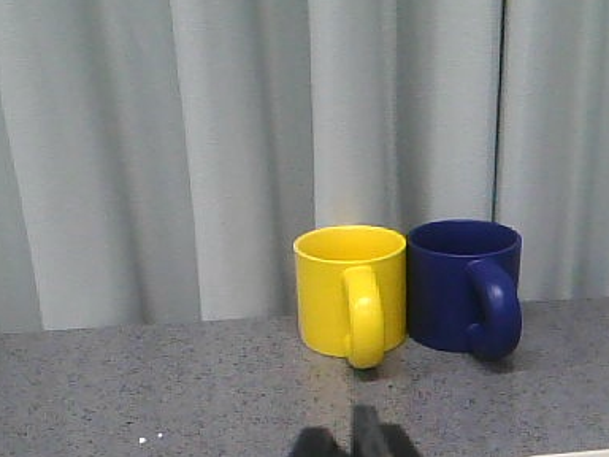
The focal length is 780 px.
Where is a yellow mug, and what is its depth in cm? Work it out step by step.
Pixel: (351, 265)
Edges: (298, 296), (405, 296)
Apparent span = 405 − 298 = 107 px
Actual span ≈ 8.3 cm
Depth = focal length × actual span ÷ apparent span = 780 × 8.3 ÷ 107 = 60.5 cm
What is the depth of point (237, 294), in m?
0.675
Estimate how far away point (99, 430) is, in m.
0.522
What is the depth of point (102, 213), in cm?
64.8
